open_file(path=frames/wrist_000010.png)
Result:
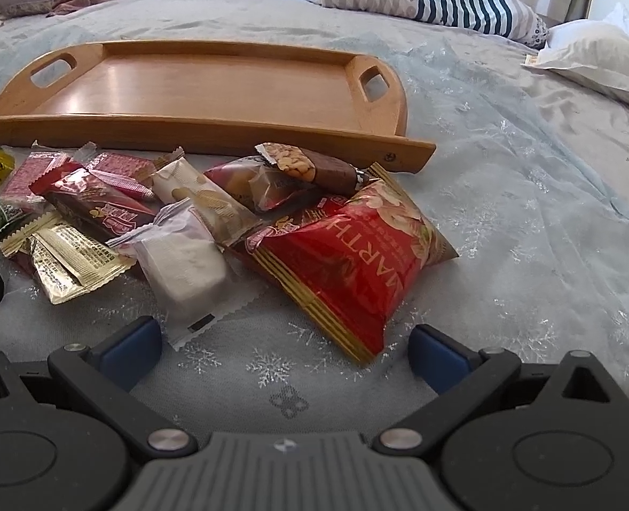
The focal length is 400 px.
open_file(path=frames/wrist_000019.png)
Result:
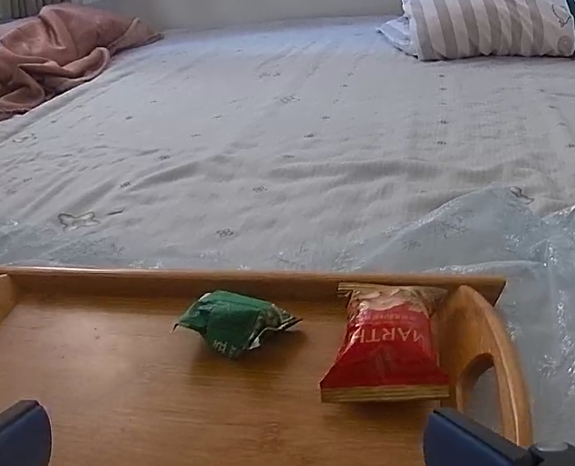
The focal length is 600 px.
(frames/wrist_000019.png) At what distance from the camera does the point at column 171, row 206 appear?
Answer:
About 56.5 cm.
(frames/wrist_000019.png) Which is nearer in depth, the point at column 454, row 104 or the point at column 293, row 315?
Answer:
The point at column 293, row 315.
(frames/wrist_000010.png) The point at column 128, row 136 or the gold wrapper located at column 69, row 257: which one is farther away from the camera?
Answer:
The point at column 128, row 136.
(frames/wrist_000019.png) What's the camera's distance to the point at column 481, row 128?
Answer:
About 71.4 cm.
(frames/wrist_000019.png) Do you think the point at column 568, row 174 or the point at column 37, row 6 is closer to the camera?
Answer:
The point at column 568, row 174.
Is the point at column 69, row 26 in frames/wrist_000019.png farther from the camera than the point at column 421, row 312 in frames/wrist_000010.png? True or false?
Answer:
True.
